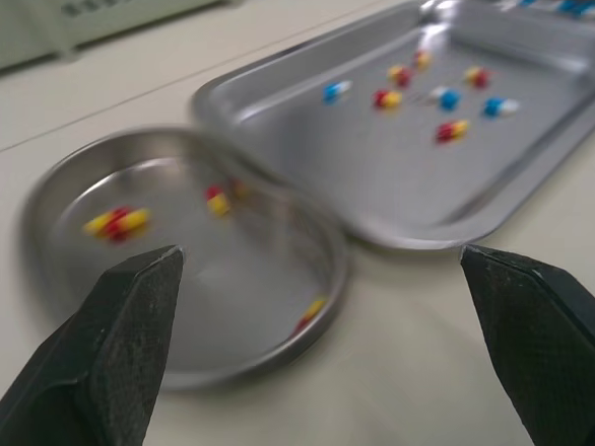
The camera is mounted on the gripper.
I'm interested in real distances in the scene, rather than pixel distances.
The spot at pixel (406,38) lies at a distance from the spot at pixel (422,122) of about 15.1 cm.
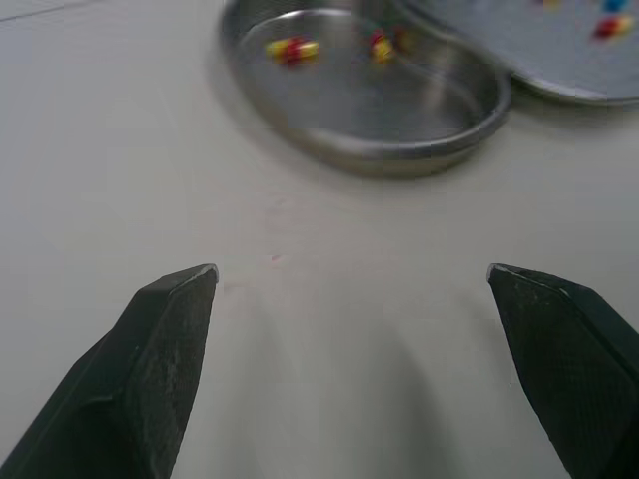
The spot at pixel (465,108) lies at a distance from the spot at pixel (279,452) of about 17.5 cm.
